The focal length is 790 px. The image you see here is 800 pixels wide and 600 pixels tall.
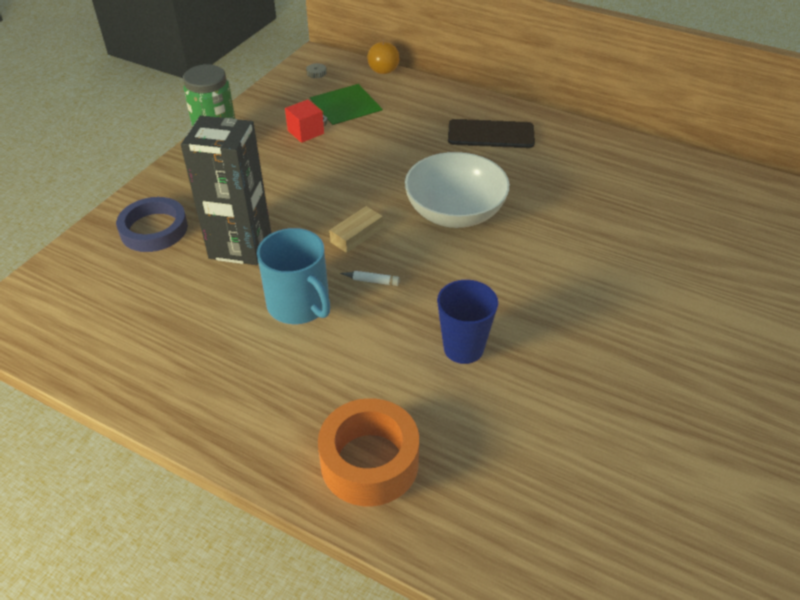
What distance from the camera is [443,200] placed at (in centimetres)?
124.0

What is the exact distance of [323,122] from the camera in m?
1.387

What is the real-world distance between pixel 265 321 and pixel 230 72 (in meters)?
2.000

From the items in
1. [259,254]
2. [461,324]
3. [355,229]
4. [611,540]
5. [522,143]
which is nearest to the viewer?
[611,540]

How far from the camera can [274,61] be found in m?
2.880

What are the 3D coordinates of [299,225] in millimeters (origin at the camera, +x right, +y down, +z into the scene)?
(-154, -114, 1206)

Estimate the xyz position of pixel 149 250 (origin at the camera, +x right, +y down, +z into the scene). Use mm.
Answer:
(-370, -73, 1163)

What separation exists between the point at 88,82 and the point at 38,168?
506 mm

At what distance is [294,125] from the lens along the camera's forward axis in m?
1.349

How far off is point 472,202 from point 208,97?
1.462 ft

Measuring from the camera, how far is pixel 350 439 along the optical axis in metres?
0.930

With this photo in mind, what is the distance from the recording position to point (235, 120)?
1045mm

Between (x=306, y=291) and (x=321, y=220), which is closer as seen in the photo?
(x=306, y=291)

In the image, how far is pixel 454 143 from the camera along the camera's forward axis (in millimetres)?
1347

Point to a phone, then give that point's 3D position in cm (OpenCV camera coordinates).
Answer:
(491, 133), at (15.8, -28.8, 136.0)

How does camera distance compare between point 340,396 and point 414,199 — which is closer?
point 340,396

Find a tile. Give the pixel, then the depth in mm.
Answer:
(346, 104), 1437 mm

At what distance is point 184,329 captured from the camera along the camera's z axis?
41.63 inches

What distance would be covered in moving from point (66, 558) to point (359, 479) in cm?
98.3
